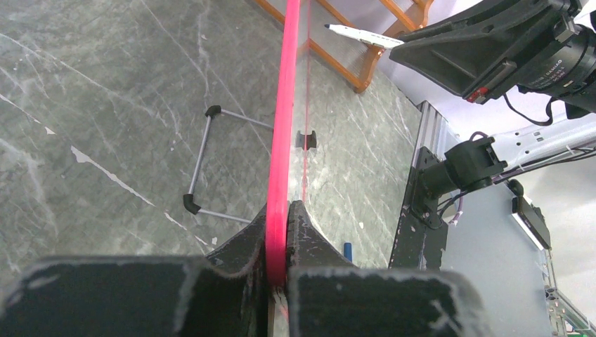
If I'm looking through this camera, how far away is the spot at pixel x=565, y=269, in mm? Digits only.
877

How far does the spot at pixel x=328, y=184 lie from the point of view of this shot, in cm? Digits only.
48.5

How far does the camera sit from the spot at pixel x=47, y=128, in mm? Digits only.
297

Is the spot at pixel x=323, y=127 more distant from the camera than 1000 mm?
no

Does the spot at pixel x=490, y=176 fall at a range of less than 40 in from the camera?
yes

